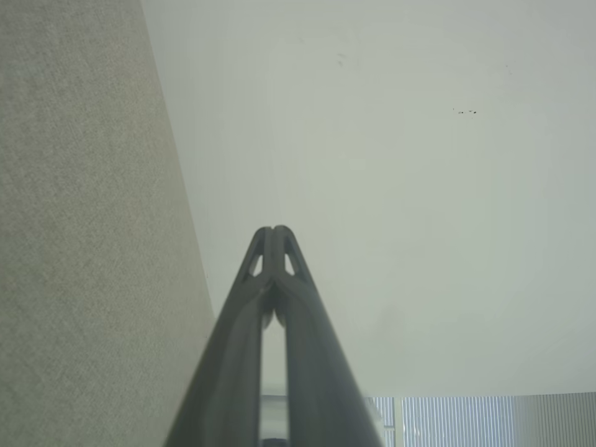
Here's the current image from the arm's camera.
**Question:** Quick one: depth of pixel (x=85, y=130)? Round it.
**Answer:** It's 20 cm away.

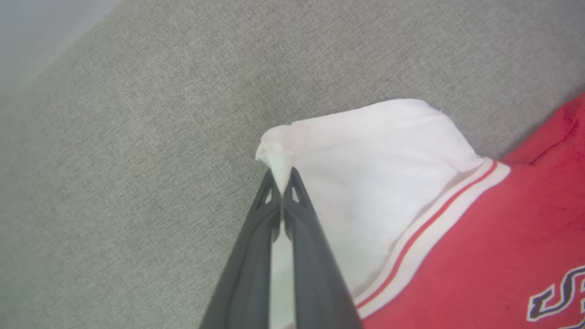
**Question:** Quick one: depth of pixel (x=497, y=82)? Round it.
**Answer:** It's 14 cm away.

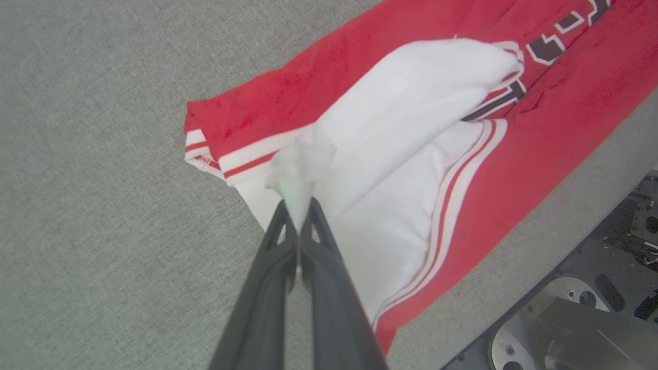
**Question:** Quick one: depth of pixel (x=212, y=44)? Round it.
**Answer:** It's 19 cm away.

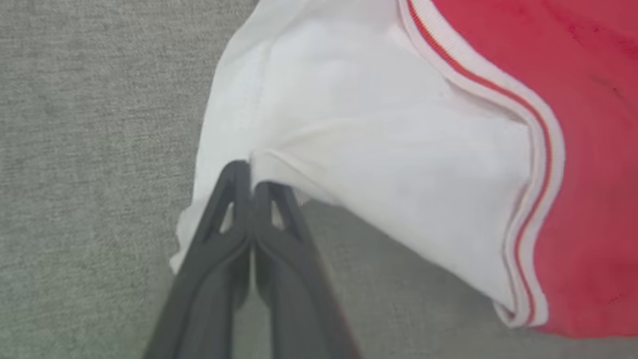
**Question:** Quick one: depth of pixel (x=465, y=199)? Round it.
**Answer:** It's 15 cm away.

